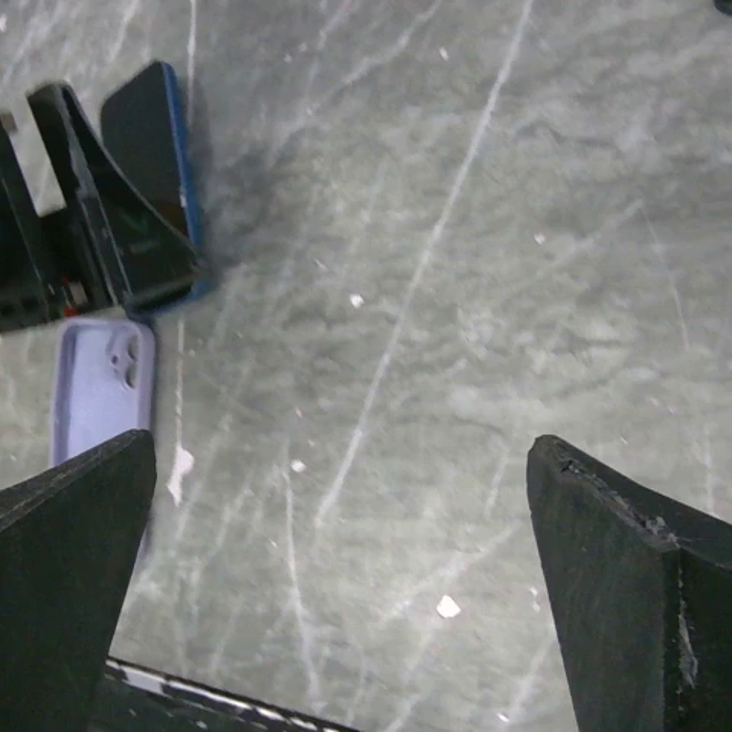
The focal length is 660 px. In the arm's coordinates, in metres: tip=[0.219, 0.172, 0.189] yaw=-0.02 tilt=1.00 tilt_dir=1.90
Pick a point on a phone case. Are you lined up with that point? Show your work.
Phone case: at (104, 346)
Going straight down, the gripper lands at: (535, 419)
Error right in the image ~ -0.273 m
Error up in the image ~ 0.042 m
Image right, in the arm's axes = (cos(yaw), sin(yaw)) = (cos(-0.02), sin(-0.02)) = (1.000, -0.020)
Image up, in the arm's axes = (-sin(yaw), cos(yaw)) = (0.020, 1.000)
Move = error right * image right + error up * image up = -0.273 * (1.000, -0.020) + 0.042 * (0.020, 1.000) = (-0.272, 0.047) m
Target = tip + move = (0.219, 0.172) + (-0.272, 0.047) = (-0.053, 0.219) m
Length of the move = sqrt((-0.272)**2 + 0.047**2) = 0.276 m
Lined up (within 0.02 m)? 0.276 >= 0.02, so no
